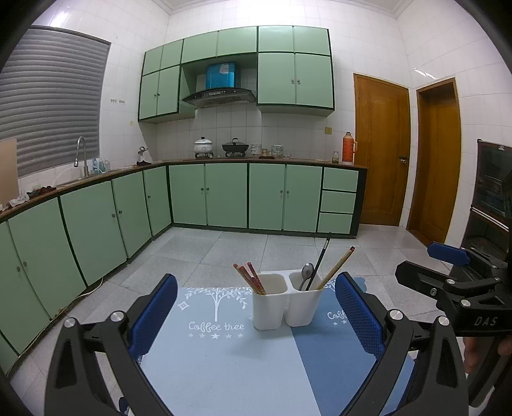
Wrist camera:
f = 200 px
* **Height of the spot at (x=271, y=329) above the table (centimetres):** 0.0
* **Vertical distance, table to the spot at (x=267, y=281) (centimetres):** 10.5
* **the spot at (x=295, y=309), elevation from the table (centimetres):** 6.6
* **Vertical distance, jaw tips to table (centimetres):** 30.4
